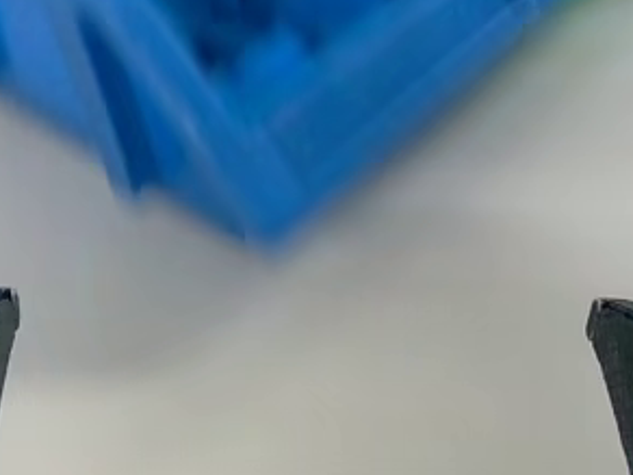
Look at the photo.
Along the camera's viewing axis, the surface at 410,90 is 21 cm out.
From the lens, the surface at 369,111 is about 20 cm away.
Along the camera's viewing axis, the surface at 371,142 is 20 cm out.
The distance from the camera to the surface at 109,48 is 20 cm.
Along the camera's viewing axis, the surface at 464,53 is 22 cm out.
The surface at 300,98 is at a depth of 19 cm.
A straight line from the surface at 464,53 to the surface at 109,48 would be 9 cm long.
